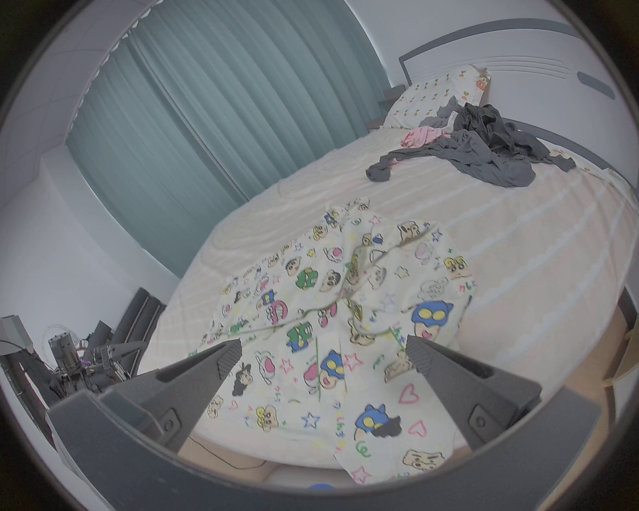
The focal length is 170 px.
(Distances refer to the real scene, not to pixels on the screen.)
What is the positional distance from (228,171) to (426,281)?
5.672 feet

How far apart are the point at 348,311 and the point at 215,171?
1725 millimetres

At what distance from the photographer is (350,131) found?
51.94 inches

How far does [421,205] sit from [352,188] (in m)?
0.263

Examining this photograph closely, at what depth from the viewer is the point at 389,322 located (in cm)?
19.5

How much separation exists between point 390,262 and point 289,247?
0.277 meters

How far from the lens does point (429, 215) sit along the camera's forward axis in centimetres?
31.1

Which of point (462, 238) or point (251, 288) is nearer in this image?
point (462, 238)

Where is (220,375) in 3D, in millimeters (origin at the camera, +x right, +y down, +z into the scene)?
(-47, 58, 66)

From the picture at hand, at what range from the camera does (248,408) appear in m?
0.213

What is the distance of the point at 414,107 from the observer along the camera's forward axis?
65.8cm

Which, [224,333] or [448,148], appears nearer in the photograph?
[224,333]

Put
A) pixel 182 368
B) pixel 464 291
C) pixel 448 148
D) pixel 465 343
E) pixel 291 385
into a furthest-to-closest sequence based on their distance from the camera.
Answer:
pixel 448 148
pixel 291 385
pixel 464 291
pixel 465 343
pixel 182 368

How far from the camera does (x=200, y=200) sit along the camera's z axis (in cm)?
149.9

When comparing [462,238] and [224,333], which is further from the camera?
[224,333]

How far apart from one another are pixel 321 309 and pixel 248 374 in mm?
183

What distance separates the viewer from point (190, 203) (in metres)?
1.493

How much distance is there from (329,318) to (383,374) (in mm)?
118

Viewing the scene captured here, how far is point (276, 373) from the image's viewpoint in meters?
0.239

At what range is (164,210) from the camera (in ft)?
4.829

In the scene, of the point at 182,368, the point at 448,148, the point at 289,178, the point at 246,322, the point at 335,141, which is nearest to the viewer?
the point at 182,368

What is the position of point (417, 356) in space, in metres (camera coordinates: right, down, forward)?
(0.057, 0.057, 0.082)

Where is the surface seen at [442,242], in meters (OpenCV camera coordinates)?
(0.207, -0.023, 0.250)
